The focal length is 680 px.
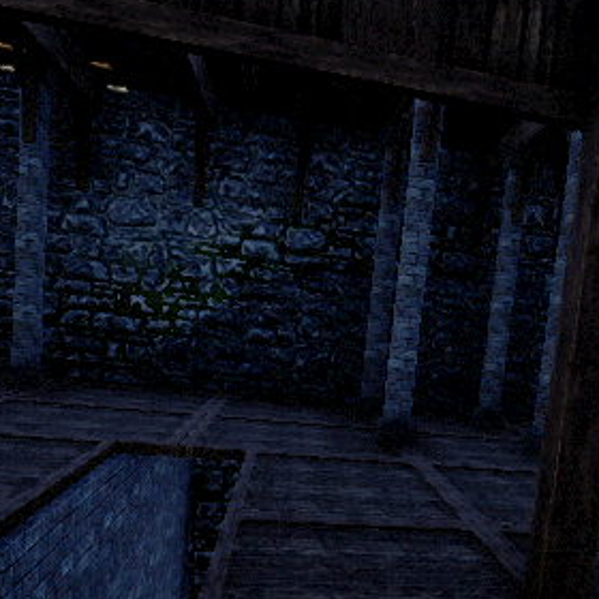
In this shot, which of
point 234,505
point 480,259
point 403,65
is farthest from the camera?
point 480,259

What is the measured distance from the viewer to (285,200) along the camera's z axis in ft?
52.5

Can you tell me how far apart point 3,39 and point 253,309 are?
6.27 m

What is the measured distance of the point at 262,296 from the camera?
15.9m

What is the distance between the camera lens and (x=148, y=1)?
13.5 feet

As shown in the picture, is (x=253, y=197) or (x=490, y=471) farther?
(x=253, y=197)

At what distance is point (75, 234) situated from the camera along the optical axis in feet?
52.3

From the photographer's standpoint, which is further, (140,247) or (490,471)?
(140,247)

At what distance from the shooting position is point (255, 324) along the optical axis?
15.8 m

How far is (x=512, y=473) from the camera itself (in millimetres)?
8506

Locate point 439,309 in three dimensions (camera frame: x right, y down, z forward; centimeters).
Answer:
(323, 24, 1552)

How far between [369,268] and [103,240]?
5.53m

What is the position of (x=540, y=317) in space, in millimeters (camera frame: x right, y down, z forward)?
(5643, 400, 15495)

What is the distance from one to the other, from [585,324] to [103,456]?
6.01 meters

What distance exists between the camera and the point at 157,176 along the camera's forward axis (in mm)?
15995

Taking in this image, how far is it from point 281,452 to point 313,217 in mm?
8206

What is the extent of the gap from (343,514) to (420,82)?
141 inches

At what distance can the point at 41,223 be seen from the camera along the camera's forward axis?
13429 millimetres

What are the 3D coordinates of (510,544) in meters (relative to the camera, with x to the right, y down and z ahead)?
(1.72, 2.01, 5.19)

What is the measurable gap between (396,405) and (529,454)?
2325 mm

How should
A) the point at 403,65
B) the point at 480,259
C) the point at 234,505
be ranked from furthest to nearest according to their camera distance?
the point at 480,259
the point at 234,505
the point at 403,65

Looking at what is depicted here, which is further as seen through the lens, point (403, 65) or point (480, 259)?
point (480, 259)

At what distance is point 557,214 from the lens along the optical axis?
1595 centimetres
